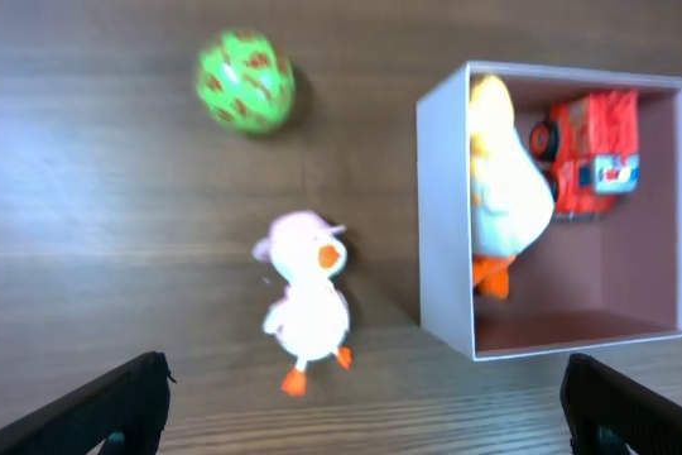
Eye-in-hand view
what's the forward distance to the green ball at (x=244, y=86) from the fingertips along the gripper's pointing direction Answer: Something like 19.8 cm.
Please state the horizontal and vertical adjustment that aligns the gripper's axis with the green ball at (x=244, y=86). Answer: The alignment correction needed for the green ball at (x=244, y=86) in gripper coordinates is 7.7 cm left and 3.9 cm up.
